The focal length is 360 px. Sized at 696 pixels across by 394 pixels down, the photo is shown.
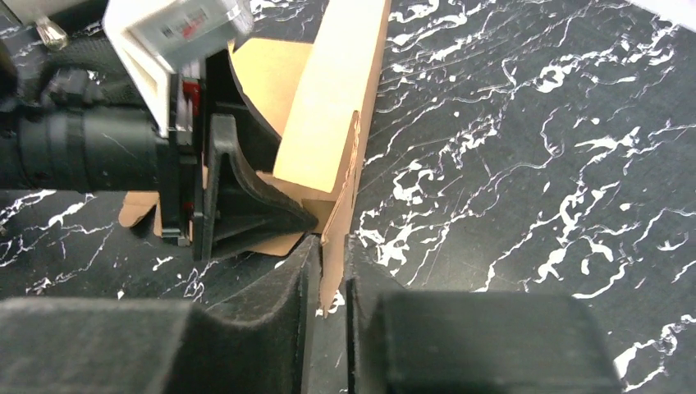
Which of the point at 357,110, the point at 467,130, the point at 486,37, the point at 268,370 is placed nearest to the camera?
the point at 268,370

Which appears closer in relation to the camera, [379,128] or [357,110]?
[357,110]

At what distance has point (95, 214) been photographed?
0.291 meters

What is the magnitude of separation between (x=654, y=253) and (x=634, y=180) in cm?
6.5

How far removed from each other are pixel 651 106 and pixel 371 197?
28.2 centimetres

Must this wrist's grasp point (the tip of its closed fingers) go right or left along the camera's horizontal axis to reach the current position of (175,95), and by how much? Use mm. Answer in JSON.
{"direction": "left", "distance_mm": 71}

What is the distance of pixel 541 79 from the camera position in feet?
1.161

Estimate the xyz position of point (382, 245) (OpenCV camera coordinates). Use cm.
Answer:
(2.6, 3.3, 26.9)

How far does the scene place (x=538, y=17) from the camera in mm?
406

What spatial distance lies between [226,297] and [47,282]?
271 millimetres

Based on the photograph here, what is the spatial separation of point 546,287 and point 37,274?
375 millimetres

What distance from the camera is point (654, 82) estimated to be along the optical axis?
0.346 m

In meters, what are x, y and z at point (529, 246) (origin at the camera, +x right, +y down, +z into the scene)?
(0.135, 0.034, 0.264)

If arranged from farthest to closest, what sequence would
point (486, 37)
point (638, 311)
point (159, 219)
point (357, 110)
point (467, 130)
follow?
point (486, 37), point (467, 130), point (159, 219), point (638, 311), point (357, 110)

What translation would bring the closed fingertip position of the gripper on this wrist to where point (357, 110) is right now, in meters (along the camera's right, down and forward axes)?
(0.012, -0.059, 0.014)

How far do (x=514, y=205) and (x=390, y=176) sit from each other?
0.332ft

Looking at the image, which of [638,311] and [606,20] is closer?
[638,311]

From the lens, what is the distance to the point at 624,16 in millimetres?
401

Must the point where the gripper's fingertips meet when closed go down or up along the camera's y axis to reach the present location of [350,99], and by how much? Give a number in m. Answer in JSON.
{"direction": "up", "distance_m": 0.064}

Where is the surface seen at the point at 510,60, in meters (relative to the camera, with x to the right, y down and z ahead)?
(0.170, -0.147, 0.370)

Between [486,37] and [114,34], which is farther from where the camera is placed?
[486,37]

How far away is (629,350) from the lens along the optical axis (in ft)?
0.100

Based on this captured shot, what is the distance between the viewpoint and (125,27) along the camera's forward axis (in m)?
0.129

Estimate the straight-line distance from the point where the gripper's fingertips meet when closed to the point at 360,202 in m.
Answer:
0.141

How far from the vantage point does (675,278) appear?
0.248 meters

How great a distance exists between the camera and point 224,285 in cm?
25.7
